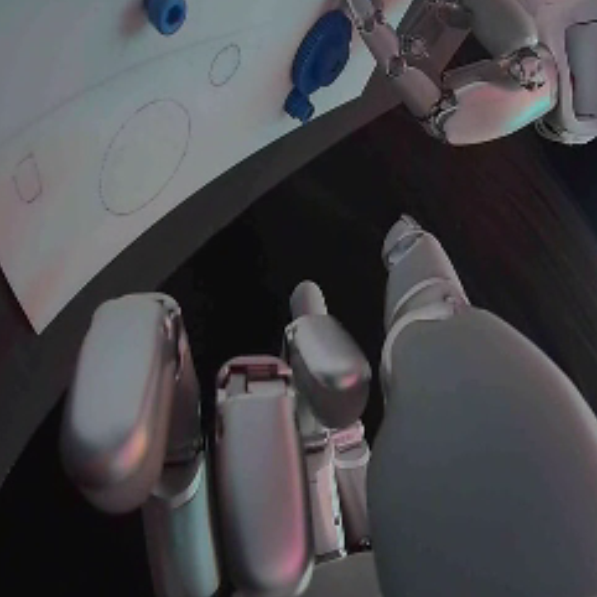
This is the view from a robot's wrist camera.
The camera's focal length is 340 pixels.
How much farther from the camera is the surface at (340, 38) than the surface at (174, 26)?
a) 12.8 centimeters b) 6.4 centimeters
a)
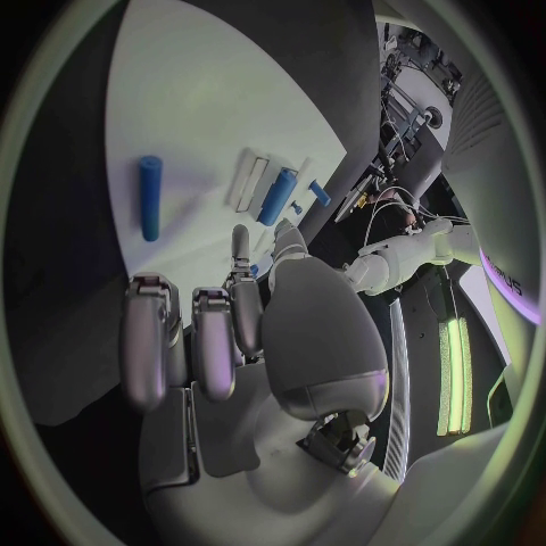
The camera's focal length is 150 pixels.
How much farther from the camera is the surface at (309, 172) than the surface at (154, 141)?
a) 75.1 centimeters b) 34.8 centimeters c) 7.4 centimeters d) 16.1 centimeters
d)
